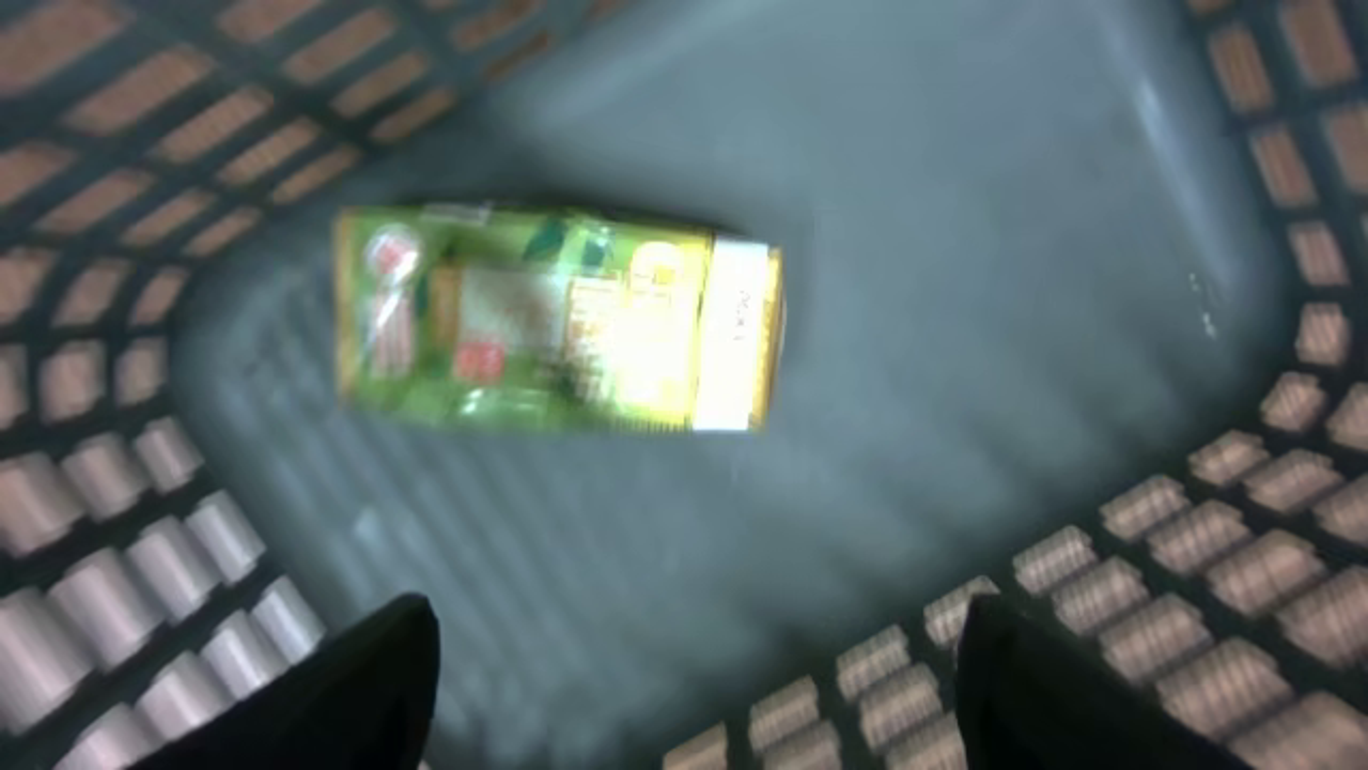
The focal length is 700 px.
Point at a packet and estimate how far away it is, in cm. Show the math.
Location: (539, 319)
Opposite edges: (554, 431), (561, 210)
Apparent size = sqrt((561 - 554)^2 + (431 - 210)^2) = 221 px
Actual size ≈ 6.9 cm
Depth = focal length * actual size / apparent size = 700 * 6.9 / 221 = 21.9 cm
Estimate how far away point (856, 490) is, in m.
0.26
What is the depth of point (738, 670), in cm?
26.5
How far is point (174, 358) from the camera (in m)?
0.23
